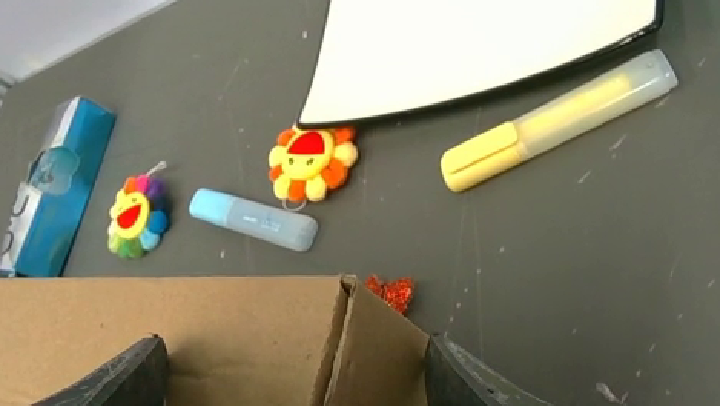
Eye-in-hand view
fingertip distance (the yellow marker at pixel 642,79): 24 cm
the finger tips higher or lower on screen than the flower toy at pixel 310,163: lower
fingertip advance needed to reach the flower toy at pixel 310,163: 22 cm
